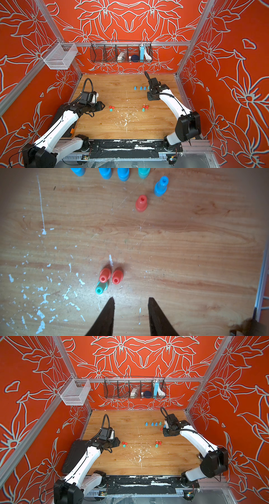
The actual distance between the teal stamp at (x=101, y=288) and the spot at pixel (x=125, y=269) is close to 0.07 meters.
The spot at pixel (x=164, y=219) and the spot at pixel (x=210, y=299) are 0.23 meters apart.
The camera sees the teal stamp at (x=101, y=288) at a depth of 0.20 meters.
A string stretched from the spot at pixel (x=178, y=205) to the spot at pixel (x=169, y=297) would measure 0.21 meters.
